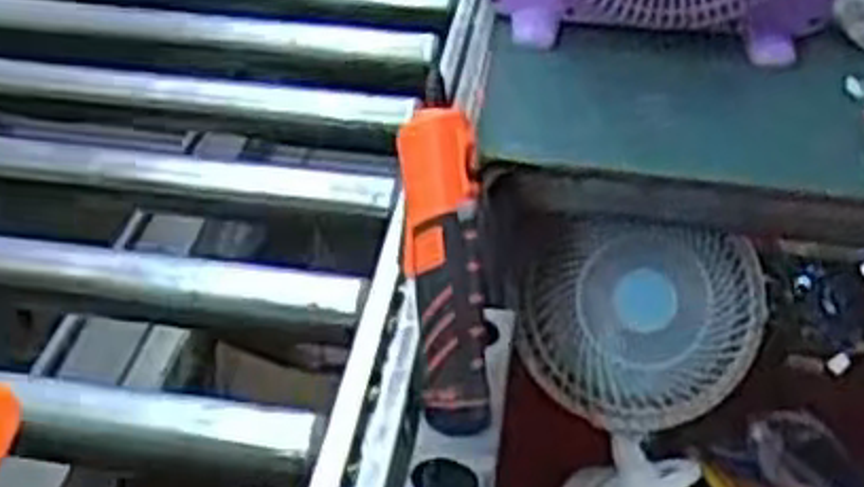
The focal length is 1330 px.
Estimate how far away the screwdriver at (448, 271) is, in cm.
81.4
